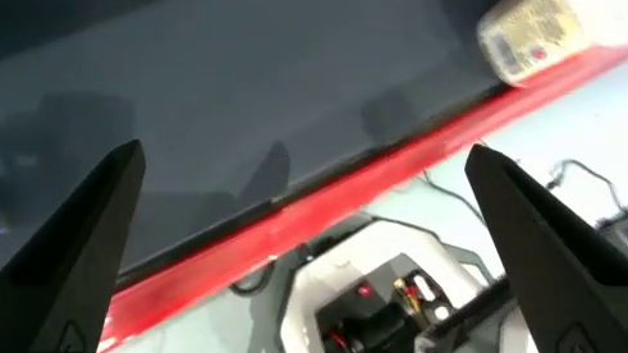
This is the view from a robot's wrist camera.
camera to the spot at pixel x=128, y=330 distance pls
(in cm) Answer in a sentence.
I'd estimate 23.1 centimetres.
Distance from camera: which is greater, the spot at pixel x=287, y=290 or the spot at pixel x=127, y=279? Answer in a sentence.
The spot at pixel x=287, y=290 is the more distant one.
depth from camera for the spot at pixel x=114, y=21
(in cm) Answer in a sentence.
That's 24.3 centimetres.
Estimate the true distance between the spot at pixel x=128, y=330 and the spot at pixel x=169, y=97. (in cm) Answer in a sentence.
That's roughly 13.7 centimetres.
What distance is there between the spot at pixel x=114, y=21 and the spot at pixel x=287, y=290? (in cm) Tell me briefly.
~85.7 centimetres
